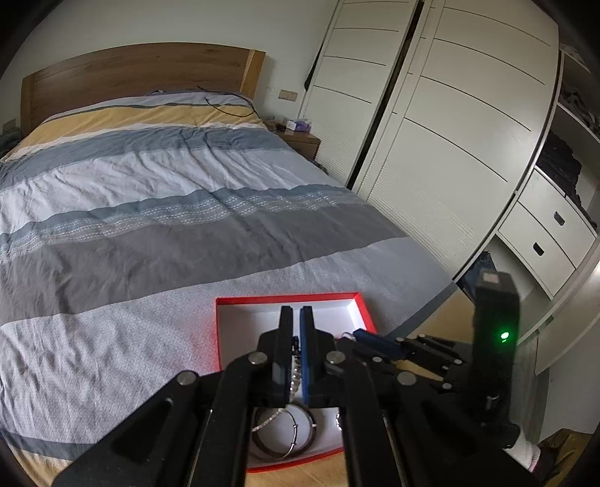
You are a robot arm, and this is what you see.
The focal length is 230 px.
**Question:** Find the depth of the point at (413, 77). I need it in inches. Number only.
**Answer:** 35.9

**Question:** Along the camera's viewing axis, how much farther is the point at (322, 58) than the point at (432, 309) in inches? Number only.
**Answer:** 39.0

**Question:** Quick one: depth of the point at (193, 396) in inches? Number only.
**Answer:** 2.1

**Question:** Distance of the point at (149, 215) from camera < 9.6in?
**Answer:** Nope.

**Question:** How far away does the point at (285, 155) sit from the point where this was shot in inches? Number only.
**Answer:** 33.0

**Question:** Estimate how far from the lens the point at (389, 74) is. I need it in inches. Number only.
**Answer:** 39.9

